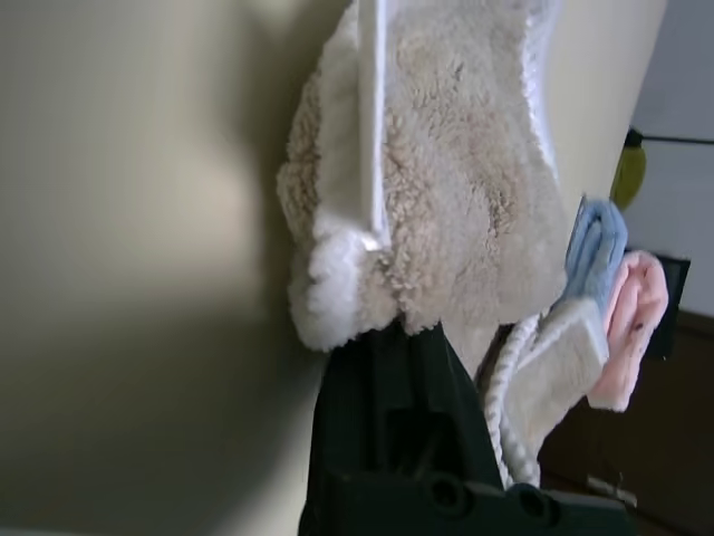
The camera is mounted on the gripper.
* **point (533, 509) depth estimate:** 0.063 metres
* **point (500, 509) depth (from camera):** 0.060 metres
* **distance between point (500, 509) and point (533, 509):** 0.007 metres
